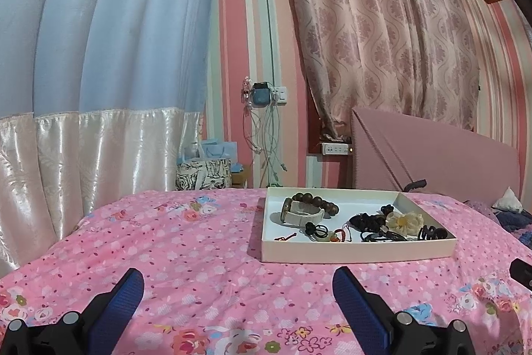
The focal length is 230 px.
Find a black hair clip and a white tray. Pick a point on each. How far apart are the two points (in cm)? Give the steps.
Black hair clip: pixel (314, 231), depth ≈ 35.1 cm
White tray: pixel (297, 250), depth ≈ 28.4 cm
Gap in the image plane ≈ 4.8 cm
Depth gap = 35.1 - 28.4 = 6.7 cm
Total distance = sqrt(gap in the image plane^2 + depth gap^2) = sqrt(4.8^2 + 6.7^2) = 8.2 cm
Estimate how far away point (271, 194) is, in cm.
50.3
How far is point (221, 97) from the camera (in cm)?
111.4
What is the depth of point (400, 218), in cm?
34.4
